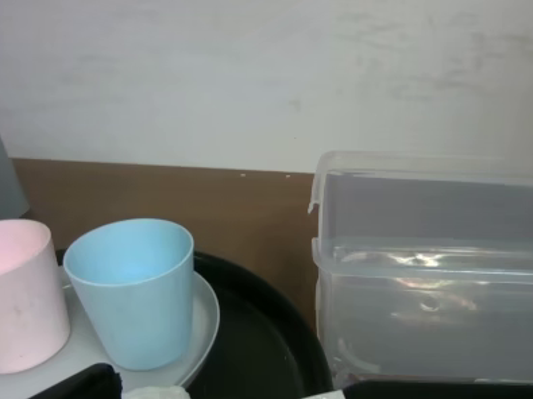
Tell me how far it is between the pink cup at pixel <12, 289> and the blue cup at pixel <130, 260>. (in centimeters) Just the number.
7.1
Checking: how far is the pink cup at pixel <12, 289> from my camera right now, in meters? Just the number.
0.258
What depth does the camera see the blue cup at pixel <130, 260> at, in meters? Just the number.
0.310
